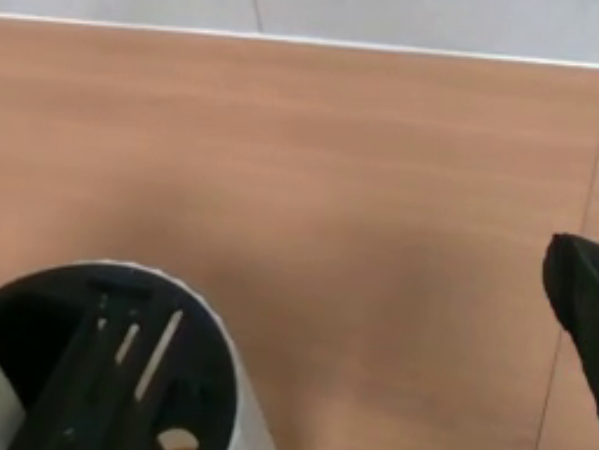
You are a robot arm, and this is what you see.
Q: in the picture how much farther away pixel (464,33) is than pixel (76,399)
Answer in millimetres.
A: 378 mm.
Q: How far away does pixel (562,376) sit from the point where this was shot in millimetres?
A: 493 mm.
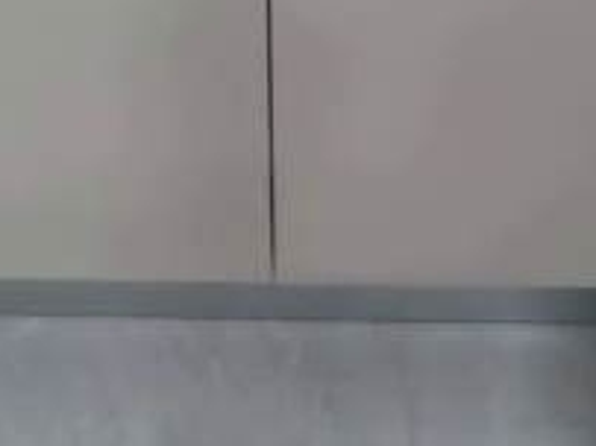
Q: in the picture how much farther away pixel (218,165) is than pixel (491,10)
Answer in millimetres.
A: 105 mm.
Q: How far away does pixel (139,412) sit from the point where this was shot in millimetres?
A: 922 mm.
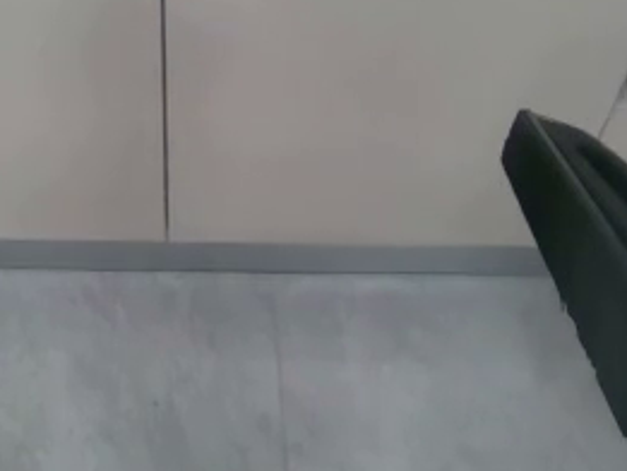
Q: in the picture how much farther away pixel (469,126) is than pixel (32,32)
Answer in millimetres.
A: 152 mm.
Q: How far away does pixel (368,111) sit from the point where this was shot in millimetres?
A: 758 mm.
